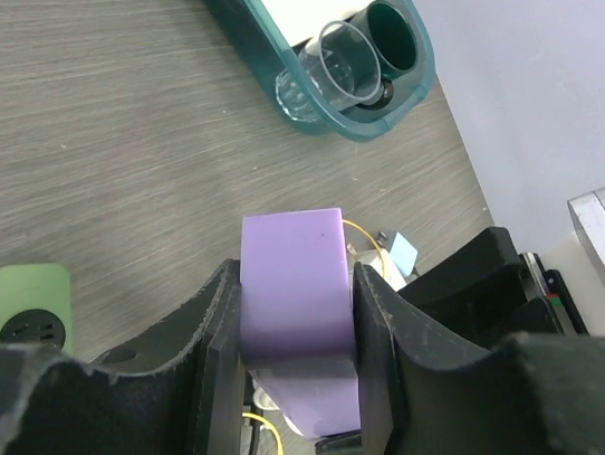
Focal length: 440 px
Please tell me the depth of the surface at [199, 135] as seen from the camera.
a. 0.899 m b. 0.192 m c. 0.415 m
c. 0.415 m
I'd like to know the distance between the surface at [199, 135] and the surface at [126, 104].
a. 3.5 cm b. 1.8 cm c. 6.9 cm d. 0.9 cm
c. 6.9 cm
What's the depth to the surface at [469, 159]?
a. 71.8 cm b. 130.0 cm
a. 71.8 cm
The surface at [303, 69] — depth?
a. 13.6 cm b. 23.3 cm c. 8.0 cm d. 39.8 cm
d. 39.8 cm
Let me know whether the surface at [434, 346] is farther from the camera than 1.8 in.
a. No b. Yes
b. Yes
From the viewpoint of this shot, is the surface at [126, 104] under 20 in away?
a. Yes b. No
a. Yes
